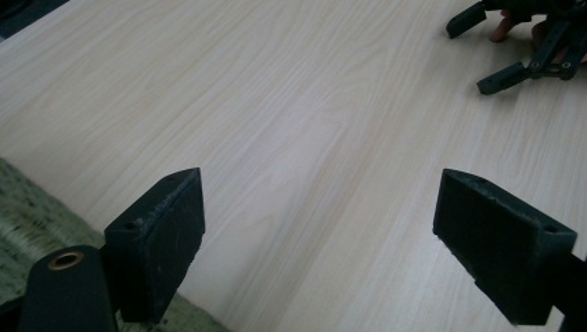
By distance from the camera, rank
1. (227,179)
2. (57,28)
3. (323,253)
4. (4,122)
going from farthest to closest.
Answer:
(57,28) → (4,122) → (227,179) → (323,253)

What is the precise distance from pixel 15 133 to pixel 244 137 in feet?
0.71

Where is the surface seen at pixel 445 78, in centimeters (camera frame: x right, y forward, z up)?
(16.7, 33.0, 9.7)

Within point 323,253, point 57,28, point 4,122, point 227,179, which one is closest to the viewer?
point 323,253

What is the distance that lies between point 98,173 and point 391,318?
269 mm

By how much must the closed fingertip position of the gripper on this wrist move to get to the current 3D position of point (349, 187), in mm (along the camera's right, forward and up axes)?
(39, 150, -11)

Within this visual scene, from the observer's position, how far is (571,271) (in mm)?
62

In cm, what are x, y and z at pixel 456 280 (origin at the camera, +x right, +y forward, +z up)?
(12.6, 23.2, -8.9)

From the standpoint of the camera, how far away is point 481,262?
77 millimetres

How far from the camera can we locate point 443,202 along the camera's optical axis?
9.0cm

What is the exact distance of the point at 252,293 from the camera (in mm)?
223

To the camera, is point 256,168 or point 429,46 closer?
point 256,168

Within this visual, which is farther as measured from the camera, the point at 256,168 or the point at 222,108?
the point at 222,108

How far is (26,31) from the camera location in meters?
0.35

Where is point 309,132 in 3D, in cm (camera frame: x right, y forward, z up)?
(1.5, 28.9, 3.3)

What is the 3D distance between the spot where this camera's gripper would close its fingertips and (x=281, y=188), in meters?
0.15

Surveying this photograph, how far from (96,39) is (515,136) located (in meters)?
0.46

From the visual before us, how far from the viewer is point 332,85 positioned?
12.52 inches

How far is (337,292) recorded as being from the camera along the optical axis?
225mm

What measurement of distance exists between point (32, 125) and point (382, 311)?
0.35m

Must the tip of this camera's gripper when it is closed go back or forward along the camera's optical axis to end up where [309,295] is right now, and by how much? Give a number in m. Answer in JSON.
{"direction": "forward", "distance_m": 0.110}

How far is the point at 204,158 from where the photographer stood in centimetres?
27.2

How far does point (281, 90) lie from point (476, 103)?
0.21 meters

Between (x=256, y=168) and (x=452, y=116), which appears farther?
(x=452, y=116)

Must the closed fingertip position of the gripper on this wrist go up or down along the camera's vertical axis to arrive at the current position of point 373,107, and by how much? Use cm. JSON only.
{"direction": "up", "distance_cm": 6.8}

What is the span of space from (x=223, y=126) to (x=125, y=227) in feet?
0.77

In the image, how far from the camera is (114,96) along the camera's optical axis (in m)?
0.30
